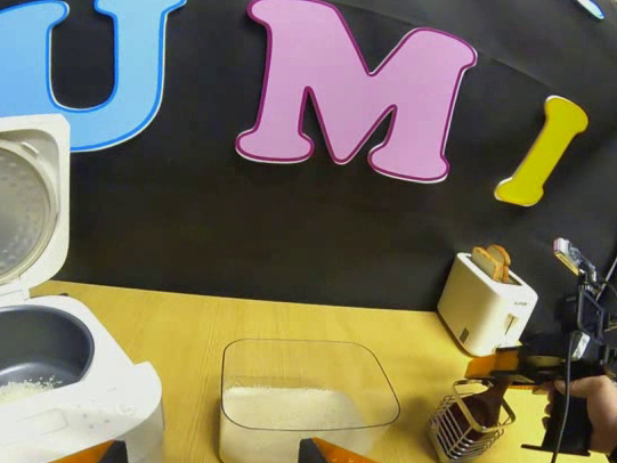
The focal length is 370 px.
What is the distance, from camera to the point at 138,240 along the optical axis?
58.9 centimetres

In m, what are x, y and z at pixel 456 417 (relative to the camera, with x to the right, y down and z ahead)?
(0.210, 0.255, 0.391)

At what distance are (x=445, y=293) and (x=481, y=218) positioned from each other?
21.2cm

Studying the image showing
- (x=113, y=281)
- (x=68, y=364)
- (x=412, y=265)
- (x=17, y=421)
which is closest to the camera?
(x=17, y=421)

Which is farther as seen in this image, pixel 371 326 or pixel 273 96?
pixel 371 326

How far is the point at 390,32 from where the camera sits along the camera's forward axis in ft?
1.513

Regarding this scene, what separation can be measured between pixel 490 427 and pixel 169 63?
0.678 m

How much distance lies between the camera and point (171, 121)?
48.4 centimetres

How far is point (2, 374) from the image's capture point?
0.300m

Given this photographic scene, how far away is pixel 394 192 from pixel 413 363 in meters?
0.349

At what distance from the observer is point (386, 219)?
2.123 ft

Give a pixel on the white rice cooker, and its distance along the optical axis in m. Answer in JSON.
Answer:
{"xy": [34, 414], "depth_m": 0.161}

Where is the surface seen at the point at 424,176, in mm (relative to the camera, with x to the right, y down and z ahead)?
(201, -110, 601)

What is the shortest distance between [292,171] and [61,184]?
13.26 inches

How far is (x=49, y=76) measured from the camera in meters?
0.398

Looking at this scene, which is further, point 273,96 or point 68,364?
point 273,96

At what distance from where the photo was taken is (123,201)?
21.27 inches

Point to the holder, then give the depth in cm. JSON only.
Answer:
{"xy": [463, 423], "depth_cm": 37.4}

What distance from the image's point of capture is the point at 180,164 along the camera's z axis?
1.725 feet
